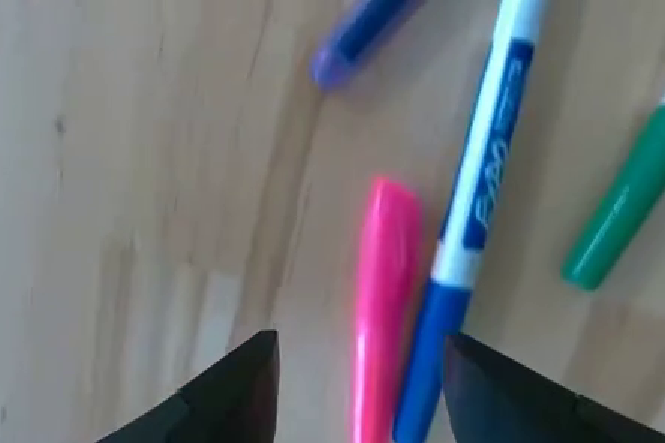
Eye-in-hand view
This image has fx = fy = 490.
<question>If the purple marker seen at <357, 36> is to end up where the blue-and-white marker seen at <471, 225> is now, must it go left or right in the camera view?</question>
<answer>right</answer>
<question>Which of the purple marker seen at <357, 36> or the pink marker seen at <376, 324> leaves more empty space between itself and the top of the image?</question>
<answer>the pink marker</answer>
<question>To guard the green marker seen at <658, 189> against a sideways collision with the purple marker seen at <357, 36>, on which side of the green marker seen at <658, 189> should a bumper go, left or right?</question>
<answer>left</answer>
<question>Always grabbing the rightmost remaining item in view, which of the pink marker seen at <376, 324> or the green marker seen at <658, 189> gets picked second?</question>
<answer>the pink marker</answer>
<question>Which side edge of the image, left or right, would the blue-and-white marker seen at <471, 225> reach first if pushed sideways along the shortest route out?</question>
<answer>right</answer>
